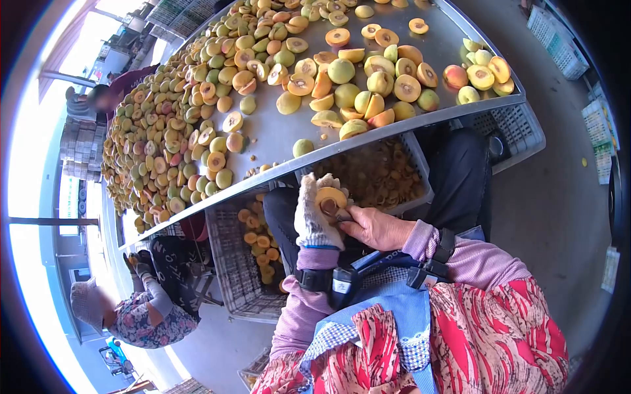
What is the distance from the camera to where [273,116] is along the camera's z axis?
0.502 metres

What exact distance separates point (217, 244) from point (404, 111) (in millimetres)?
797

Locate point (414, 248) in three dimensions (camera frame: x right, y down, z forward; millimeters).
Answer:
(137, 66, 258)

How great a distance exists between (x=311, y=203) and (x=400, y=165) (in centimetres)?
39.8

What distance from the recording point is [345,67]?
38.4cm

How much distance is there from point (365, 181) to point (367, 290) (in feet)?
1.233

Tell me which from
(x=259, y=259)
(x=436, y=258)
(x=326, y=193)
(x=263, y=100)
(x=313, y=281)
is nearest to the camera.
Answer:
(x=436, y=258)

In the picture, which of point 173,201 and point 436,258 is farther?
point 173,201

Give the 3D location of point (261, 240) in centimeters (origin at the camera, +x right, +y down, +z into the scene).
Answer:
(-24.9, 16.9, 86.1)

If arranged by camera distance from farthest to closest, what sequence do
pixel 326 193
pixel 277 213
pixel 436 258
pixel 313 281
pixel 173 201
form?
pixel 173 201 > pixel 277 213 > pixel 326 193 > pixel 313 281 > pixel 436 258

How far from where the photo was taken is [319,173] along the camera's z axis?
2.192 feet

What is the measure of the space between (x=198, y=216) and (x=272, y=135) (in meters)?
0.672

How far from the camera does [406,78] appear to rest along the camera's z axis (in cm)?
33.1

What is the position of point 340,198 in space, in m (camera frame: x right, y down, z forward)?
(0.038, -0.007, 0.337)

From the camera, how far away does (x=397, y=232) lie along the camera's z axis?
0.275 metres

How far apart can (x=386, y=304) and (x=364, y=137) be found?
28.7 cm

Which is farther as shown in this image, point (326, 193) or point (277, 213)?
point (277, 213)

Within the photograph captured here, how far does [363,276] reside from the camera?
1.094ft

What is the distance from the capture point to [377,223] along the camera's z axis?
0.943 ft

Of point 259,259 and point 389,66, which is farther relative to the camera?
point 259,259

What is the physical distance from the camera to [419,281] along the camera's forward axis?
237 millimetres

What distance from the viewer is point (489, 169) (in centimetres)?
29.0

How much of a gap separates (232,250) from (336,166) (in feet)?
1.884
